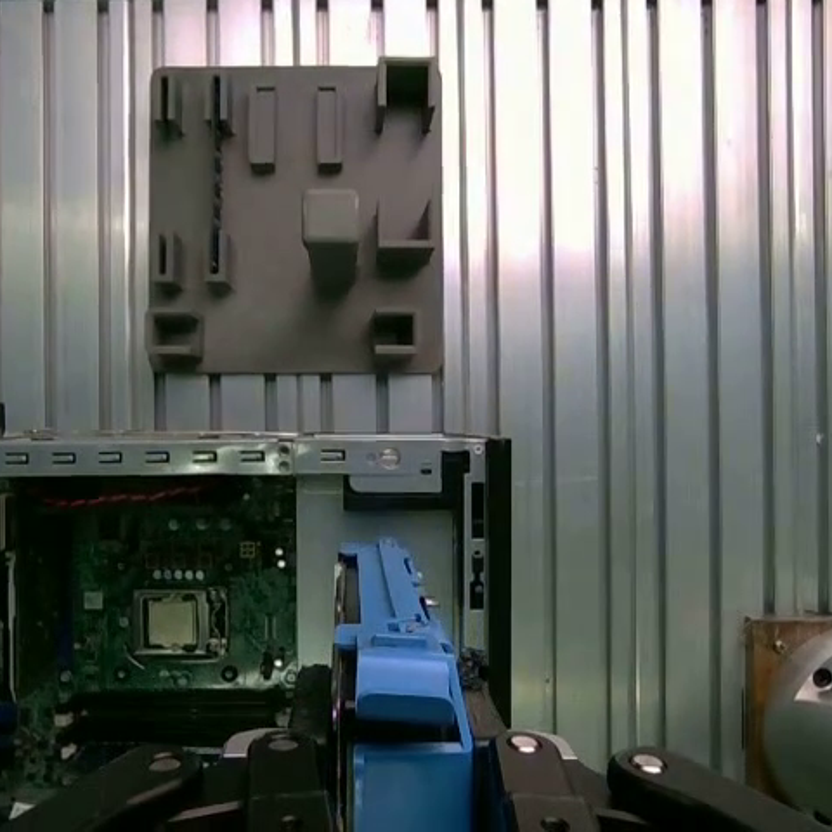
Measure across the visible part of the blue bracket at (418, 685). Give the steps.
Real size ≈ 2.0 cm
Edges: (355, 692), (459, 681)
Apparent size = √((459 - 355)² + (692 - 681)²) = 105 px
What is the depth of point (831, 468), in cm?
48.9
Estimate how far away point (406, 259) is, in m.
0.468
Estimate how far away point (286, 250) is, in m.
0.481
